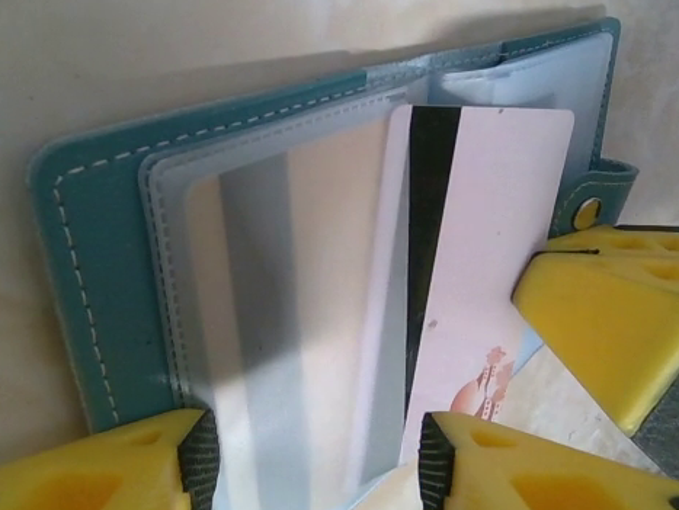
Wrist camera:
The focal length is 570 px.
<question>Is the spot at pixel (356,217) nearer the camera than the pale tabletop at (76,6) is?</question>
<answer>No.</answer>
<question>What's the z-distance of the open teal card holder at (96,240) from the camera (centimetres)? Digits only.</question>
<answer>7.2</answer>
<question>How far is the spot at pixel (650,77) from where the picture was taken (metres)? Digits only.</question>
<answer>0.202</answer>
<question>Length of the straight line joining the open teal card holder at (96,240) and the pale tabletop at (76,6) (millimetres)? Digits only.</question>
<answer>29</answer>
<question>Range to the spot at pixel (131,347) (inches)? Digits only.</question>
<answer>3.2</answer>
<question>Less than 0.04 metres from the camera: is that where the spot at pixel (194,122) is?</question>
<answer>No.</answer>
